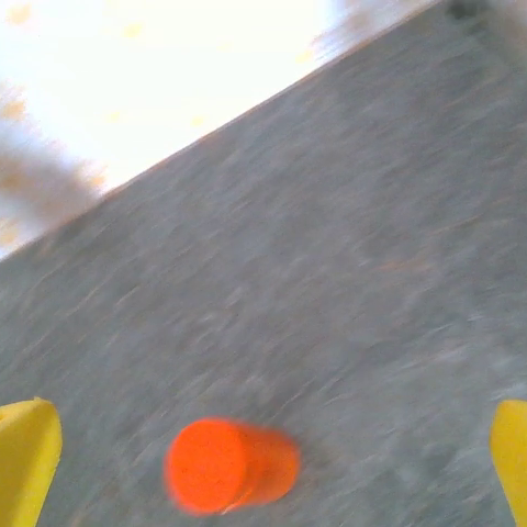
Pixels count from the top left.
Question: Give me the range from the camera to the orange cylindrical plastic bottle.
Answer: Approximately 24.8cm

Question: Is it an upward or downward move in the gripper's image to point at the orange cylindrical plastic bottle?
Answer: Down

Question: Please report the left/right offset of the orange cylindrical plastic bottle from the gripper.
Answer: Left 2.8cm

